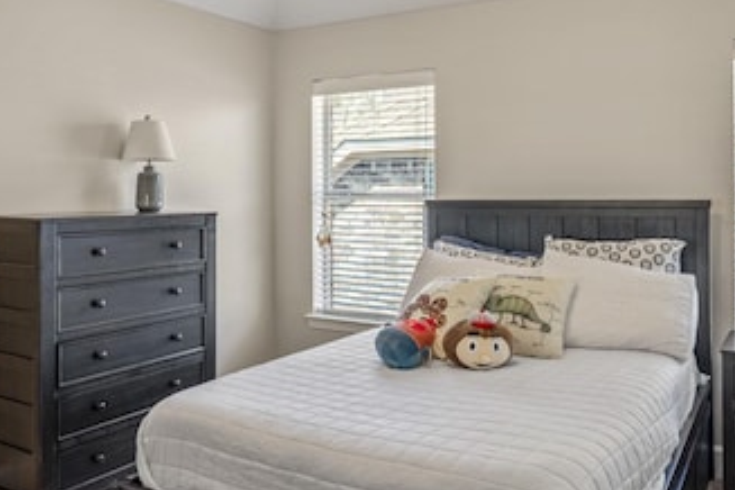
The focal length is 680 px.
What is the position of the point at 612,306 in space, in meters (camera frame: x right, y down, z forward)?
(1.03, 0.26, 2.78)

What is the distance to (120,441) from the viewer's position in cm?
329

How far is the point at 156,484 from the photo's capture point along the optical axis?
218cm

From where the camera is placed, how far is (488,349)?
250 centimetres

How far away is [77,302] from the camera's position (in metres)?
3.06

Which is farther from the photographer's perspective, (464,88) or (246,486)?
(464,88)

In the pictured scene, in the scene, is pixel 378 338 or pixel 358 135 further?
pixel 358 135

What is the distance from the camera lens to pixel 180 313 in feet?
11.6

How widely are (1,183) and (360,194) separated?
6.45 ft

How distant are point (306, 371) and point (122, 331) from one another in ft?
3.84

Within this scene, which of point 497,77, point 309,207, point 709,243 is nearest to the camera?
point 709,243

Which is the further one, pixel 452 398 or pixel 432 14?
pixel 432 14

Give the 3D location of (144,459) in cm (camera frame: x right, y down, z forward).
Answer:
(-66, 64, 222)

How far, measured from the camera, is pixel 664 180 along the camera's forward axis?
325cm

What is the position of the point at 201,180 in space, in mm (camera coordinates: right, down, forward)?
(-968, -393, 4168)

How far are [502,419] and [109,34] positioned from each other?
2.86 m

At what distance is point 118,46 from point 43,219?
1202mm

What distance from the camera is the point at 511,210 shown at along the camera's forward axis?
3.60m

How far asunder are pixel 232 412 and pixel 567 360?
124cm

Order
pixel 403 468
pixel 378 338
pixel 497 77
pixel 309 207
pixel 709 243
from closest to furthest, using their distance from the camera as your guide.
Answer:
1. pixel 403 468
2. pixel 378 338
3. pixel 709 243
4. pixel 497 77
5. pixel 309 207

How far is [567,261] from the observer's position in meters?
3.01

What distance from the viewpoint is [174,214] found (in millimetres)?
3444

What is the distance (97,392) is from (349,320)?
5.36 feet
